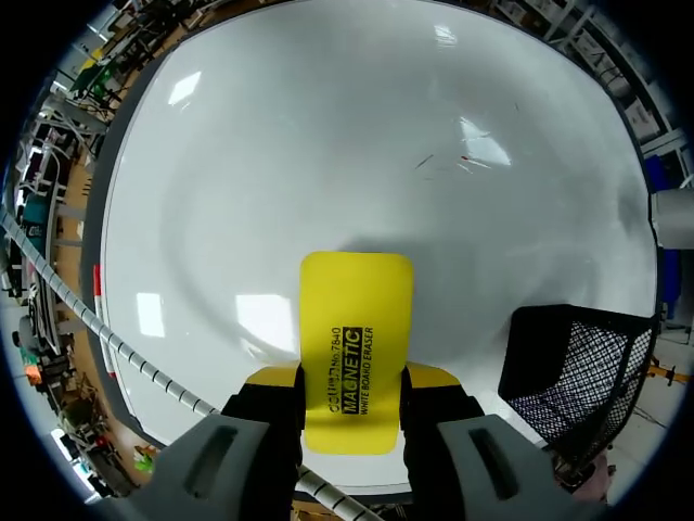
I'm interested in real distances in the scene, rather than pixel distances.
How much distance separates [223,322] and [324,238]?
0.089 metres

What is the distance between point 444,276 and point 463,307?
0.080ft

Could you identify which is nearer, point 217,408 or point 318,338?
point 318,338

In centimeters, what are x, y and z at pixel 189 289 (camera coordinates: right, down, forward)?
(-11.9, 1.7, 13.6)

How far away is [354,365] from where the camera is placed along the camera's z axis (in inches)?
3.43

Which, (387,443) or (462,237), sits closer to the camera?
(387,443)

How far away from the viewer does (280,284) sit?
13.3cm

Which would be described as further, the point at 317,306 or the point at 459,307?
the point at 459,307

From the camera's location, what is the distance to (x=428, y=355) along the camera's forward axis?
129 millimetres

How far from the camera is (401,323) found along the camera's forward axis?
88 millimetres

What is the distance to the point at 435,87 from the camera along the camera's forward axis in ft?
0.438

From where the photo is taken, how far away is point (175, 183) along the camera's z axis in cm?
13.9

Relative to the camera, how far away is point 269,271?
0.438 ft

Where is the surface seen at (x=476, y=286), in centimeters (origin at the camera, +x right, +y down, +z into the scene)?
(7.8, 1.3, 12.9)

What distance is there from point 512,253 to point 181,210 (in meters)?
0.245

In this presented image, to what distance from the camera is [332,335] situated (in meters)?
0.088

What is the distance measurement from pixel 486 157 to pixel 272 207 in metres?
0.152

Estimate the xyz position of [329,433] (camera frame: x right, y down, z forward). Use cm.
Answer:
(-1.1, 7.8, 8.5)

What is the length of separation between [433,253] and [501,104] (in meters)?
0.158

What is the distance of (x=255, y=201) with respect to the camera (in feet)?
0.444

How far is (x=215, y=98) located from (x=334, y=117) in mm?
127
